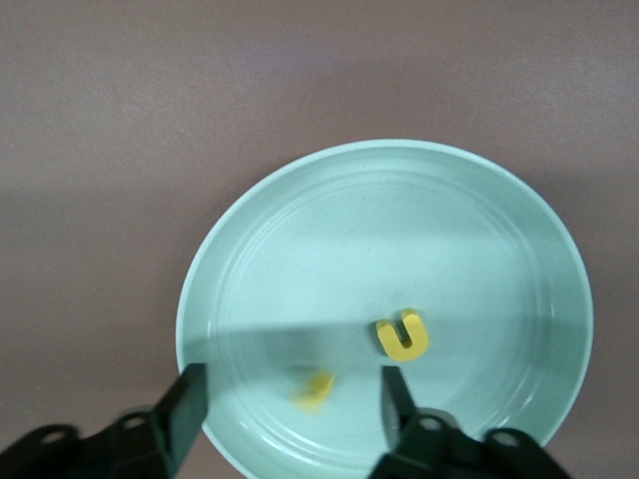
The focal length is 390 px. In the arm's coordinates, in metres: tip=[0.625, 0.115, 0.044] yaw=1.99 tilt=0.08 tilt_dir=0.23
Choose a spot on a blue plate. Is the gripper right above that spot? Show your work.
Blue plate: at (362, 232)
Spot straight below the gripper: (302, 338)
Gap right in the image ≈ 0.031 m
Gap up in the image ≈ 0.057 m
Image right, in the arm's axes = (cos(yaw), sin(yaw)) = (cos(1.99), sin(1.99)) = (-0.407, 0.913)
Image up, in the arm's axes = (-sin(yaw), cos(yaw)) = (-0.913, -0.407)
Move = gap right * image right + gap up * image up = 0.031 * (-0.407, 0.913) + 0.057 * (-0.913, -0.407) = (-0.065, 0.005) m
Target = tip + move = (0.625, 0.115) + (-0.065, 0.005) = (0.560, 0.120) m
Length of the move = sqrt((-0.065)^2 + 0.005^2) = 0.065 m
Lined up (within 0.02 m)? 0.065 >= 0.02, so no
